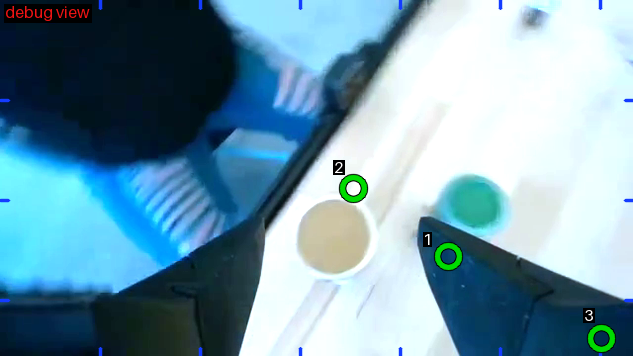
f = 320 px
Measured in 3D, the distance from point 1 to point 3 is 1.6 in.
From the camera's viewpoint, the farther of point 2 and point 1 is point 2.
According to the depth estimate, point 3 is 1.8 in from the camera.
